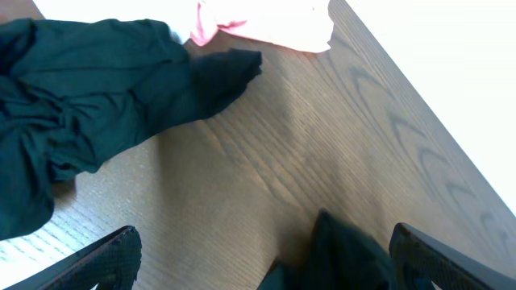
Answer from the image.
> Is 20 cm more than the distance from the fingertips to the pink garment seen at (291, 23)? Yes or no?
No
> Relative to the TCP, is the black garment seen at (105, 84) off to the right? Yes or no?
No
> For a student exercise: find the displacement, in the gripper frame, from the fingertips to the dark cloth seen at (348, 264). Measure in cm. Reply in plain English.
Roughly 10.5 cm to the right, 18.9 cm down and 14.3 cm forward.
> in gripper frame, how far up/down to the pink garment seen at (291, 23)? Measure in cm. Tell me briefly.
It's 6.4 cm up.
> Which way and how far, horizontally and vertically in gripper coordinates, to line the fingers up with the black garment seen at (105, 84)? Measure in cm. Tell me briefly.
You'd move 12.5 cm to the left and 2.4 cm up.
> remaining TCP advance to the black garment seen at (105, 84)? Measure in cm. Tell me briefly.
Around 13.9 cm forward.
